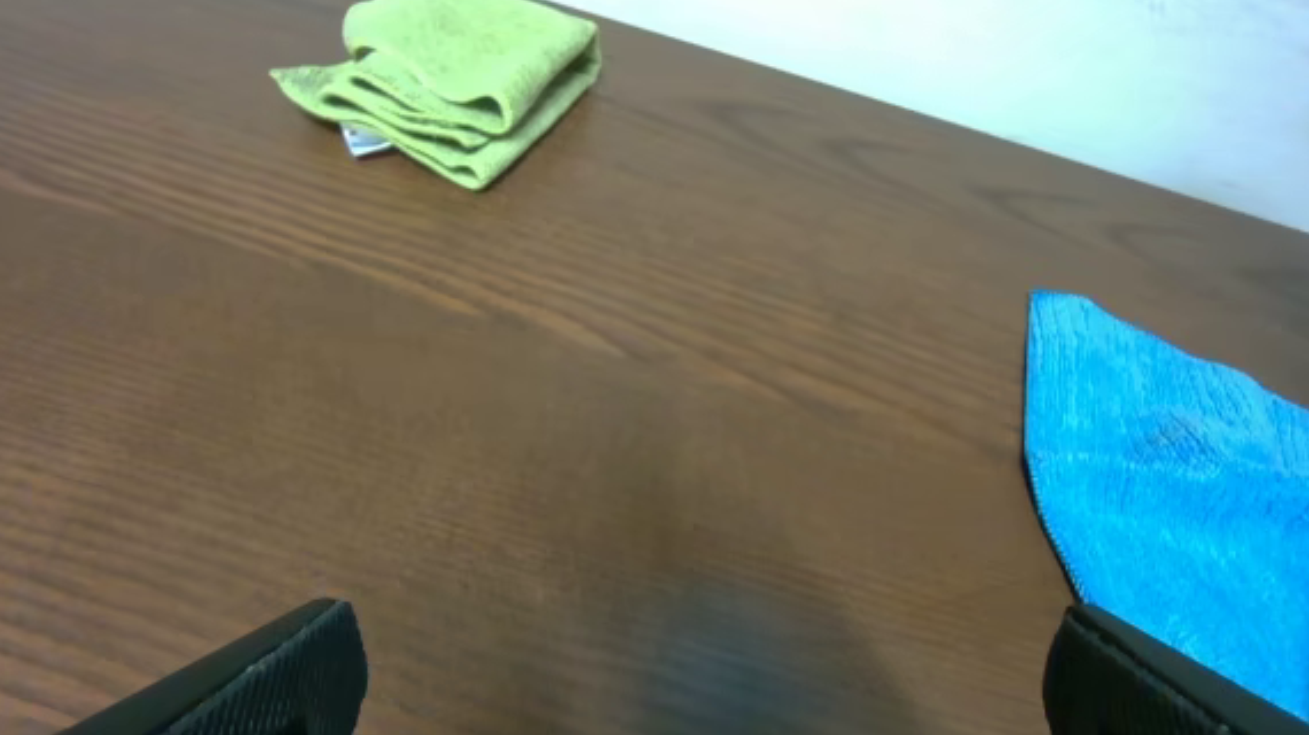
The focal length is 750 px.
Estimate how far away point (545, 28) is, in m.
0.42
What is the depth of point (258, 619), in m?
0.21
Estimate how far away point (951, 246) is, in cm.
44.8
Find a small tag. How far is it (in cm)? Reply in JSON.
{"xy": [363, 143], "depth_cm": 36.6}
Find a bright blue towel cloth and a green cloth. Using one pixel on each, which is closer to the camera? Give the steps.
Bright blue towel cloth: pixel (1236, 515), depth ≈ 33.7 cm
Green cloth: pixel (471, 67), depth ≈ 38.9 cm
Comparison: 33.7 < 38.9
Closer: bright blue towel cloth
